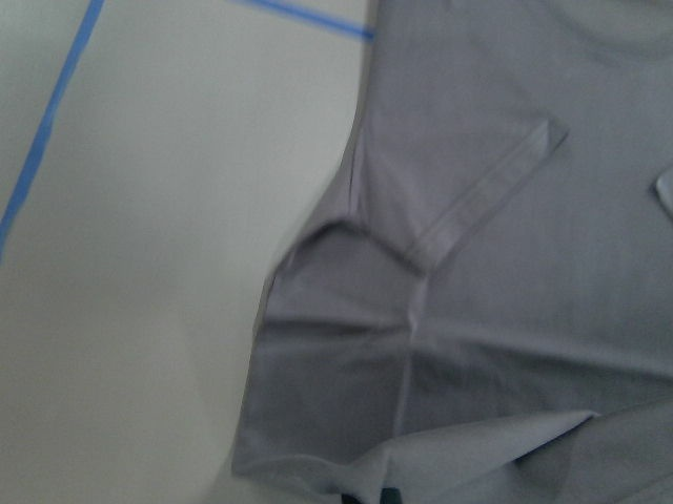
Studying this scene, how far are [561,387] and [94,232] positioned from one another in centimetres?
34.5

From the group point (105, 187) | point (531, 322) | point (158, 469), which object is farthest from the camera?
point (531, 322)

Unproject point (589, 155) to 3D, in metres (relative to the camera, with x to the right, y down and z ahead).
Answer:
(0.204, -0.080, 0.395)

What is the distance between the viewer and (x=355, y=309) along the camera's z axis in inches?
13.53

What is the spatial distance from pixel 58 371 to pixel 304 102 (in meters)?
0.251

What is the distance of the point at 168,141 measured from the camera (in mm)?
350

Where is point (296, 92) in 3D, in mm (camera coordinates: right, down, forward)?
(-31, -122, 369)

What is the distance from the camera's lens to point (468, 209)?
0.372 m

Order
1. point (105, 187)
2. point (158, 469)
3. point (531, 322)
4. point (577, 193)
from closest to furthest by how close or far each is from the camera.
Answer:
point (158, 469) < point (105, 187) < point (531, 322) < point (577, 193)

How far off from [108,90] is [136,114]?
26mm

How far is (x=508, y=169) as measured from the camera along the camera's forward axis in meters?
0.383

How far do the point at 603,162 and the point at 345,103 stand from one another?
0.702ft

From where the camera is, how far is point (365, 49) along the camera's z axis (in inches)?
15.01

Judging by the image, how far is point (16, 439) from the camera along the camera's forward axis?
30.5 cm

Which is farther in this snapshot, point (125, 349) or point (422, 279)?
point (422, 279)

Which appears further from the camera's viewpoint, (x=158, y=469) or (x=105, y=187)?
(x=105, y=187)

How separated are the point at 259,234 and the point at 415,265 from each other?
115 mm

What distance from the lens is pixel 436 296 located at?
35.4 centimetres

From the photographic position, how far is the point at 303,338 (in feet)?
1.110

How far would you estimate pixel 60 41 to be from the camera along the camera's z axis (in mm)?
350

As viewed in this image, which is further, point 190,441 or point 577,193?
point 577,193

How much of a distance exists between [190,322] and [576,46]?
1.250 feet

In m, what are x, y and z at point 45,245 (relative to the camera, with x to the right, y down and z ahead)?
(-0.194, -0.006, 0.326)
